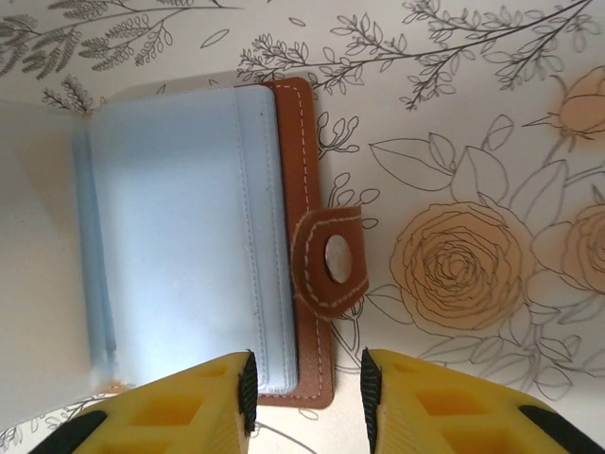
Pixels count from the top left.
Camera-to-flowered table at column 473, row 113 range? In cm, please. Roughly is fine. about 11 cm
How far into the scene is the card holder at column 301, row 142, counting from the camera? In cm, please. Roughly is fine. about 11 cm
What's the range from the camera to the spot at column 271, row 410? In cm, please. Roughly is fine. about 13 cm
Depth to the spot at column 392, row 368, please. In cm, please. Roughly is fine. about 8 cm
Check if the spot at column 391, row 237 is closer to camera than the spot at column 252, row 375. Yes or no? no
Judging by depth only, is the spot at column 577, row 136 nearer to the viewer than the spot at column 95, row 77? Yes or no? yes
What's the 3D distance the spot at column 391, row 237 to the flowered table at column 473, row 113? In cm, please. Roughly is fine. about 4 cm
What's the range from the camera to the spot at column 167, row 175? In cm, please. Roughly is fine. about 12 cm
